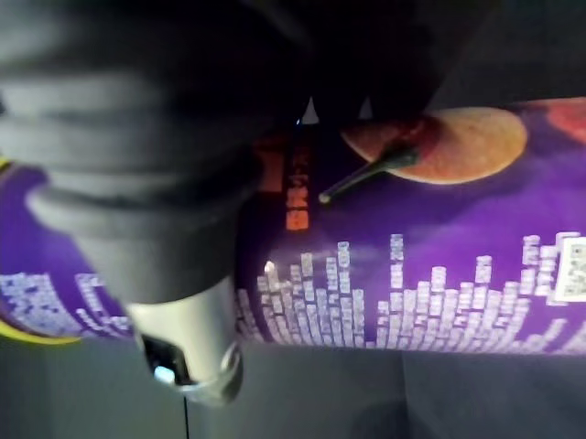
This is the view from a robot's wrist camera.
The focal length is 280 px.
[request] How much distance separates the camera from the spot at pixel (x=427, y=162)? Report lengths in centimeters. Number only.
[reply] 6.5
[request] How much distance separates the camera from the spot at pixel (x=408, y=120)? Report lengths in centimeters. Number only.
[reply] 7.4
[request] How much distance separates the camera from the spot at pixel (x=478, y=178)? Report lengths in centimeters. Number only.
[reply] 6.1
